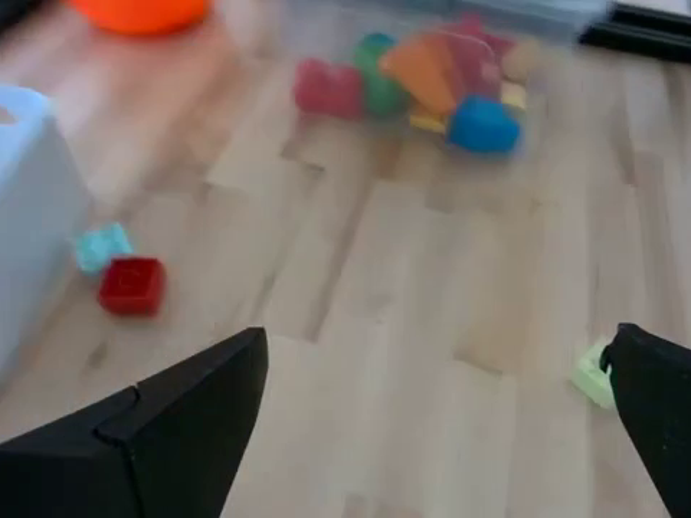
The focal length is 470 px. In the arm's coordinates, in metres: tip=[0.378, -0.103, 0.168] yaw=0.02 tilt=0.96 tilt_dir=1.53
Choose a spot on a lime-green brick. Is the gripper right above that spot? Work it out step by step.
Lime-green brick: pixel (590, 380)
Spot straight below the gripper: (381, 485)
Offset right in the image ≈ 0.130 m
Offset up in the image ≈ 0.060 m
Image right, in the arm's axes = (cos(yaw), sin(yaw)) = (cos(0.02), sin(0.02)) = (1.000, 0.020)
Image up, in the arm's axes = (-sin(yaw), cos(yaw)) = (-0.020, 1.000)
Move = offset right × image right + offset up × image up = 0.130 × (1.000, 0.020) + 0.060 × (-0.020, 1.000) = (0.129, 0.063) m
New position = tip + move = (0.378, -0.103) + (0.129, 0.063) = (0.507, -0.040) m
Length of the move = √(0.129² + 0.063²) = 0.144 m
Lined up (within 0.02 m)? 0.144 ≥ 0.02, so no
